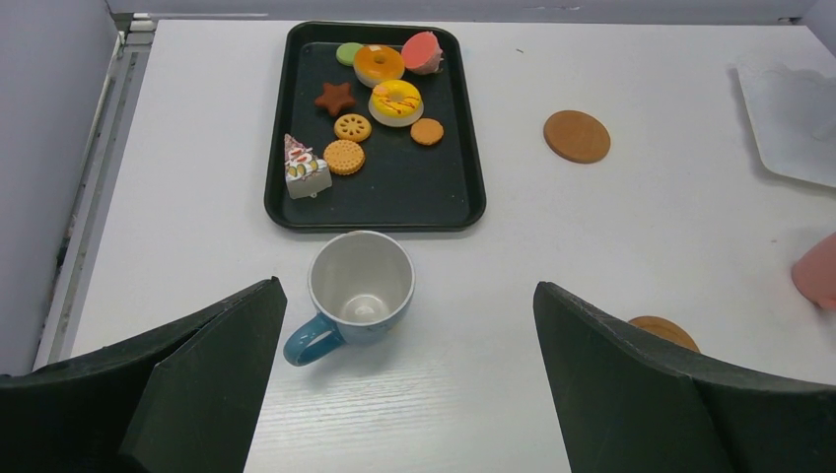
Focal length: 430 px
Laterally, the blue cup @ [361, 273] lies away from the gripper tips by 5.4 centimeters to the left.
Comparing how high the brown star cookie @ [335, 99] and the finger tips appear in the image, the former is higher.
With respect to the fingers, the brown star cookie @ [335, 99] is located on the left.
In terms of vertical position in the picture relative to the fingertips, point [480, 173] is further up.
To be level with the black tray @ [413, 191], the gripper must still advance 27.9 centimeters.
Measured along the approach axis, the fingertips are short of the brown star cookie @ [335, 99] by 39.7 centimeters.
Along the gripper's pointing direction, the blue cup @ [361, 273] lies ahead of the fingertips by 14.0 centimeters.
